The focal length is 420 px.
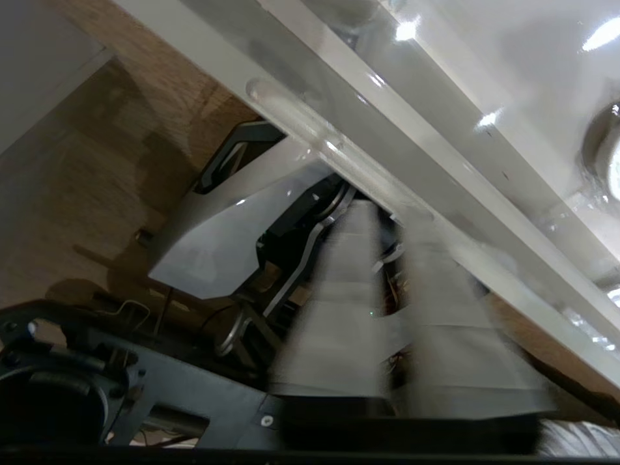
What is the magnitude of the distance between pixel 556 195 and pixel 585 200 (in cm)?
3.7

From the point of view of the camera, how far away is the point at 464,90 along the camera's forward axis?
40.0cm

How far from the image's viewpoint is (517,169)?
44.3 centimetres

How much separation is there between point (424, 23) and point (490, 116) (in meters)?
0.117

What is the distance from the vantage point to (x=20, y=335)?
34.7 cm

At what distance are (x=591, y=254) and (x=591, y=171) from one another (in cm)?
12.6

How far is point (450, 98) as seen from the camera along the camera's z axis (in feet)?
1.308

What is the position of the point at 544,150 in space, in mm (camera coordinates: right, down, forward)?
(251, -88, 433)

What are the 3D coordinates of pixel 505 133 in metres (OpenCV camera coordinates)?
(0.204, -0.103, 0.426)

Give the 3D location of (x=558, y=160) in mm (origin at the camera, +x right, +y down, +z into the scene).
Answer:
(271, -79, 440)

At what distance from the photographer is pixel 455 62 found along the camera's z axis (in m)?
0.383

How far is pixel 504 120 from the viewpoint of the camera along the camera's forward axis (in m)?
0.415

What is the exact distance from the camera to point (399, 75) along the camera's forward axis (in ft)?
1.239

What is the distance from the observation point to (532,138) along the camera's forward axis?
0.425m

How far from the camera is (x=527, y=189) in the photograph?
453mm
